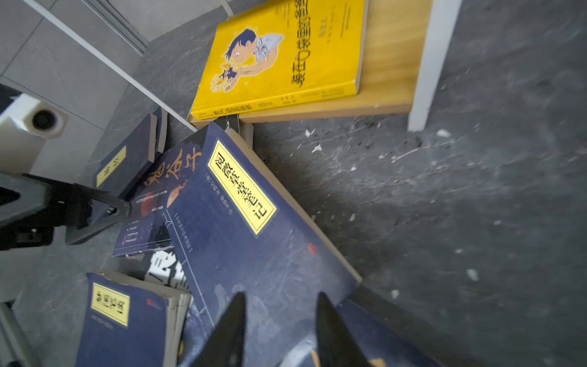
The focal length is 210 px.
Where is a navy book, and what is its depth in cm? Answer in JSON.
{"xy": [249, 243], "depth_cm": 17.7}
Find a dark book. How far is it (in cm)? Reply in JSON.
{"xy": [135, 311], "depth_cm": 22.0}
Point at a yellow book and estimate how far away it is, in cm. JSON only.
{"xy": [286, 57], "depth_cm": 22.2}
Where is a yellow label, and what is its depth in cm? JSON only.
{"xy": [257, 209], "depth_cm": 17.9}
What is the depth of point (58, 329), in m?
0.33
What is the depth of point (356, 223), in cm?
18.4
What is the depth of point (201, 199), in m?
0.22
